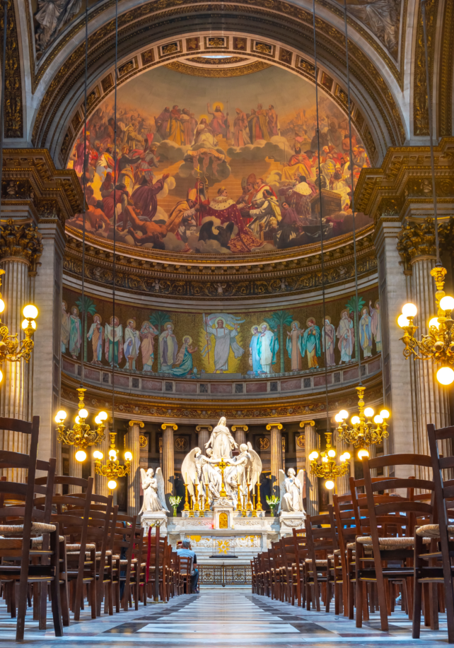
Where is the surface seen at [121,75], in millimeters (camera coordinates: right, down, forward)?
(-2970, -6973, 23819)

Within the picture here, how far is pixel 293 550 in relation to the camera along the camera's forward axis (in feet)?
38.3

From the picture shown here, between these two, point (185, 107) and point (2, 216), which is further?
point (185, 107)

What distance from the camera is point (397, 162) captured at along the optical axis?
66.0 ft

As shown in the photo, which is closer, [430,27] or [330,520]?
[330,520]

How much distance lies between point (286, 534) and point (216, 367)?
903 cm

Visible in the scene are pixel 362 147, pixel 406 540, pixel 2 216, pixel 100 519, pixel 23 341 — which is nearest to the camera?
pixel 406 540

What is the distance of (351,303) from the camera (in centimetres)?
3131

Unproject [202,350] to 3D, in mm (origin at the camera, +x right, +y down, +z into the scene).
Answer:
(-959, 1028, 33402)

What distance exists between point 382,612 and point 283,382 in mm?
26722

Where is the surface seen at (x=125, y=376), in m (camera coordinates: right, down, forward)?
(-3.76, 1.96, 31.42)

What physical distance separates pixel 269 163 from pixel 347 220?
430 centimetres

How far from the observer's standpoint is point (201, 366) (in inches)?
1310

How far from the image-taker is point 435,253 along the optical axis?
19341 mm

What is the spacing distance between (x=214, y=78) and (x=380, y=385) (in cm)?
1363

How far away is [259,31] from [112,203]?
1066cm

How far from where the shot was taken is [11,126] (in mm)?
20554

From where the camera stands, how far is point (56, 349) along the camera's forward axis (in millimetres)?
20601

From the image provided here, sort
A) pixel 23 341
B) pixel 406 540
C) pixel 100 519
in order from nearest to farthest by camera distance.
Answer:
pixel 406 540 < pixel 100 519 < pixel 23 341

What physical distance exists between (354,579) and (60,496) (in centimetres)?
242

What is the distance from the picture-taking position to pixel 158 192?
33.3 m

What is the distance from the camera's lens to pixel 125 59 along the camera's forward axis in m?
23.0

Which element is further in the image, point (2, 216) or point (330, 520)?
point (2, 216)
